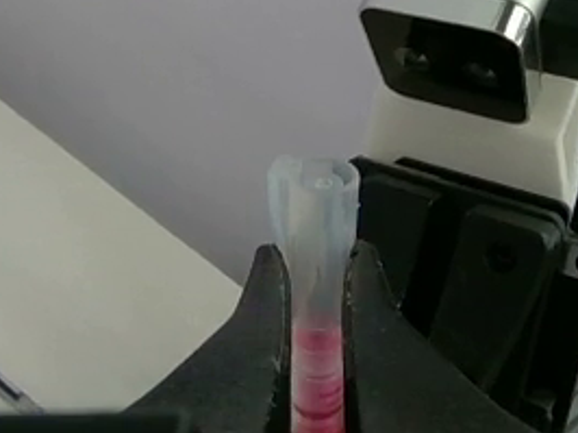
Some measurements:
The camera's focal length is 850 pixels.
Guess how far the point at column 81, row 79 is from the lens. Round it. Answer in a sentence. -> The camera is separated from the point at column 81, row 79 by 34 inches.
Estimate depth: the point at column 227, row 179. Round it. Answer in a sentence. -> The camera's distance to the point at column 227, row 179 comes out to 35 inches.
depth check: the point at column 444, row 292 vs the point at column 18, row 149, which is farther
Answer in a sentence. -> Ranking the point at column 444, row 292 and the point at column 18, row 149 by depth, the farther comes out as the point at column 18, row 149.
